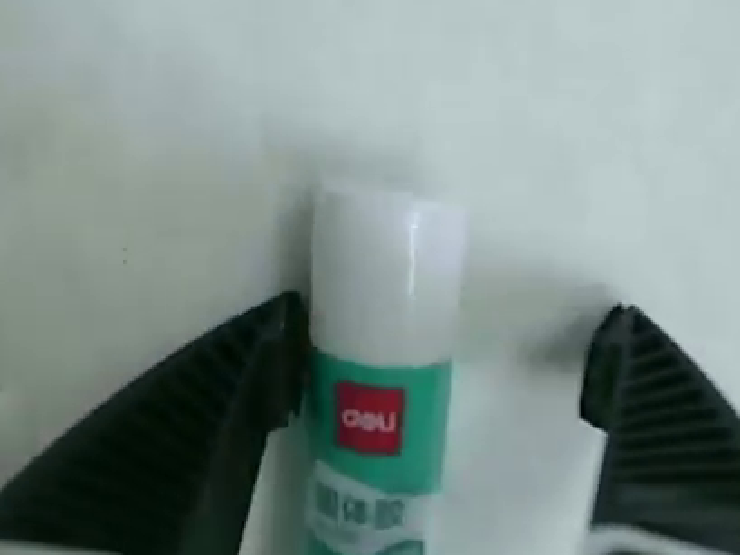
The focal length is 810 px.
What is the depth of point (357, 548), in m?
0.105
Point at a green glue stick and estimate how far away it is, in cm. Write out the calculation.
Position in the image: (388, 248)
Opposite edges: (308, 406), (448, 412)
Apparent size = √((448 − 308)² + (412 − 406)²) = 140 px
True size ≈ 1.8 cm
Depth = focal length × true size / apparent size = 810 × 1.8 / 140 = 10.4 cm
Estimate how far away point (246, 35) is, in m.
0.109
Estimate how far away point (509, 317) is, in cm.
11.7
